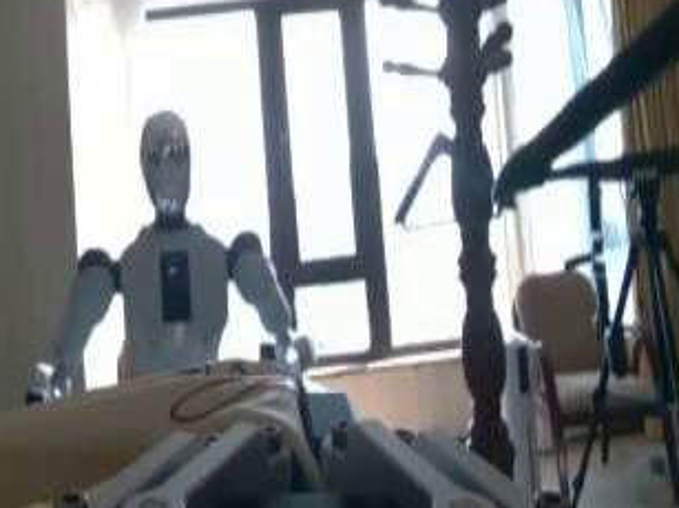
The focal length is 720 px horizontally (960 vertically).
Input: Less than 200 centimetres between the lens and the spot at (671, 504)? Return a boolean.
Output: false
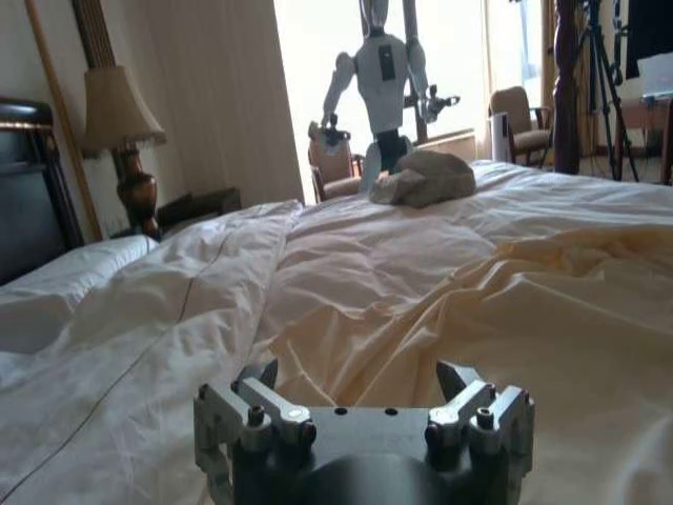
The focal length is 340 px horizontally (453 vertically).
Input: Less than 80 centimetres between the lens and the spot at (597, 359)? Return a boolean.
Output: true
